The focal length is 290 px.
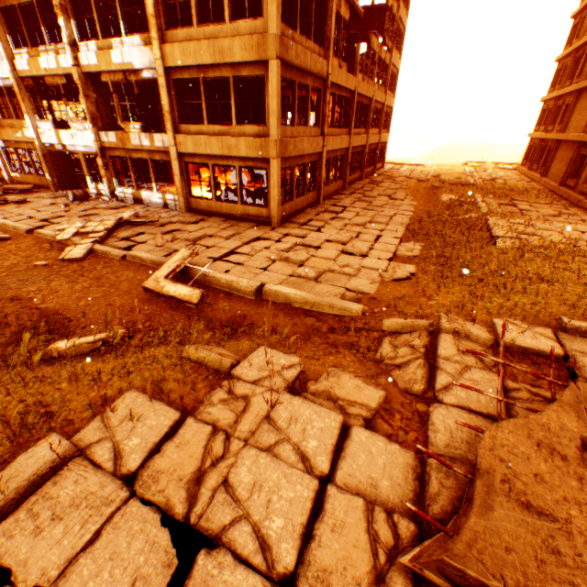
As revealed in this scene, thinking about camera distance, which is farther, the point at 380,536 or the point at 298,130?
the point at 298,130

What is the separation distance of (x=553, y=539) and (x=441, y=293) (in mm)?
5539

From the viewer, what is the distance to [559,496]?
2281mm

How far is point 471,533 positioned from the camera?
208 cm

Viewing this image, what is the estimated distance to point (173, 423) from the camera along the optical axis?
3.30m

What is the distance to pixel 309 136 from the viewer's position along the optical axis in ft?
44.6

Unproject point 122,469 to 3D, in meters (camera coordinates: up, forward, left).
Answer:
(-1.71, 2.87, 1.67)

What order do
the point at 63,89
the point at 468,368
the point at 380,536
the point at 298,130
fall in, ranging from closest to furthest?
the point at 380,536 → the point at 468,368 → the point at 298,130 → the point at 63,89

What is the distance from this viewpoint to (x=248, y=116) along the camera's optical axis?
24.6 m

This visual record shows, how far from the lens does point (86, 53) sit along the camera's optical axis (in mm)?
12703

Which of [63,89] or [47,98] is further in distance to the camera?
[47,98]

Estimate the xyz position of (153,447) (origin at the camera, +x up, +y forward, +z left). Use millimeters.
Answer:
(-1607, 3070, 1463)

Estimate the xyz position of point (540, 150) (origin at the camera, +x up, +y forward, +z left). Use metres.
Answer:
(12.83, 26.41, -22.24)

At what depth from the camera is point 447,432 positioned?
338cm

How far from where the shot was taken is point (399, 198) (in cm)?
1803

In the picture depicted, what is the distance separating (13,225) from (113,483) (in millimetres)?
13520

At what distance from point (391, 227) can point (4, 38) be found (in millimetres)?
20722

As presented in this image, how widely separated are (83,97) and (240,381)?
16.8 metres

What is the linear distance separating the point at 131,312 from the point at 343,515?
636 cm

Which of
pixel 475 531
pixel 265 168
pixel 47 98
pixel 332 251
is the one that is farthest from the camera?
pixel 47 98

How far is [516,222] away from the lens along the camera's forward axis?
12867mm

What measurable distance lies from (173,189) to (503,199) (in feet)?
65.5

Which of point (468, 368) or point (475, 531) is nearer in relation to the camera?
point (475, 531)
